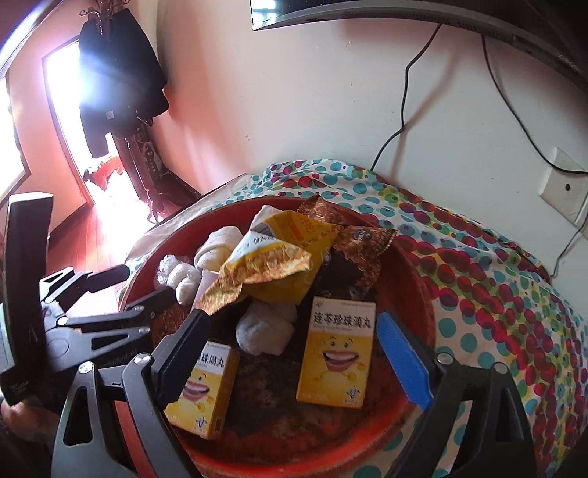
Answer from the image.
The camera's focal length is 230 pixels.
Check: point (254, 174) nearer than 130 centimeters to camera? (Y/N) Y
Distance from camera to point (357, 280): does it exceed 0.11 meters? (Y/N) Y
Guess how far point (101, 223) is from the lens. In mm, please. About 1572 millimeters.
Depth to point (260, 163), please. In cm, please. Maybe 68.7 centimeters.
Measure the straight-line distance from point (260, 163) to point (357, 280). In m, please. Around 0.591 meters.
